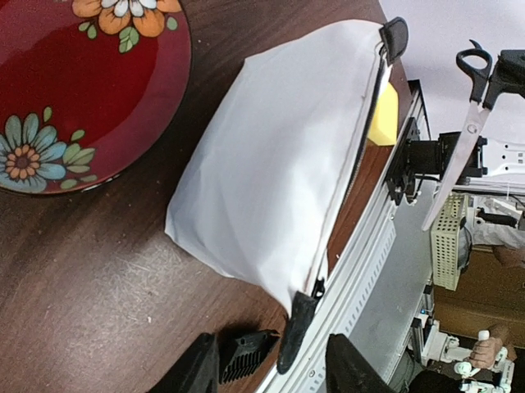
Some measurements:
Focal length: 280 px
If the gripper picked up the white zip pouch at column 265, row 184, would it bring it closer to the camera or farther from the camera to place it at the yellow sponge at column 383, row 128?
Farther

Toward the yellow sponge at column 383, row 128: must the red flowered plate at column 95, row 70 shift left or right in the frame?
Right

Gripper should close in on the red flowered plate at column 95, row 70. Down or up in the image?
Up

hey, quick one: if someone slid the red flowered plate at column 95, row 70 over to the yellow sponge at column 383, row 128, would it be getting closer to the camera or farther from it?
Farther

